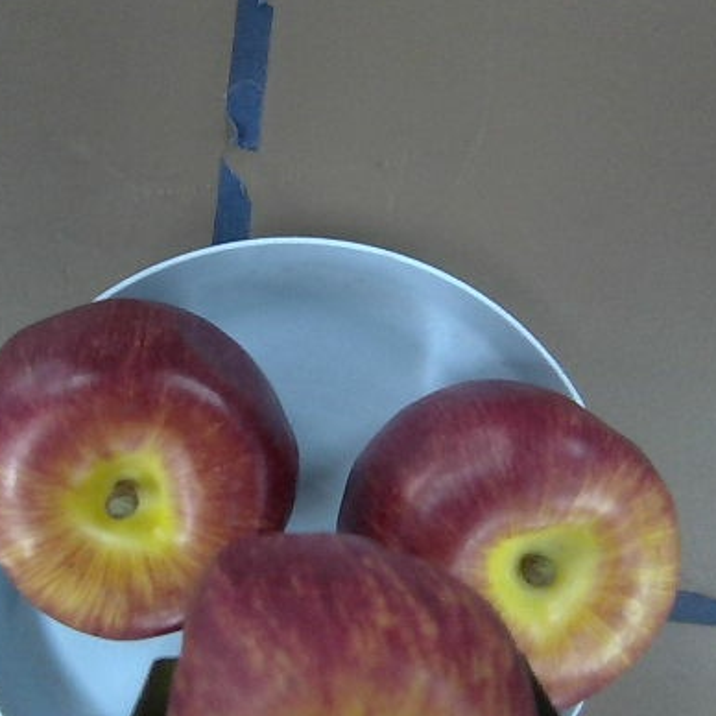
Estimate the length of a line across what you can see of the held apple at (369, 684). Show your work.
Actual size ≈ 5.0 cm
Edge pixels: (174, 684), (530, 684)
Size in pixels = 530 - 174 = 356 px
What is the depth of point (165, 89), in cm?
23.5
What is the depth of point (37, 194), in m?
0.239
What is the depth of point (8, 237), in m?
0.240
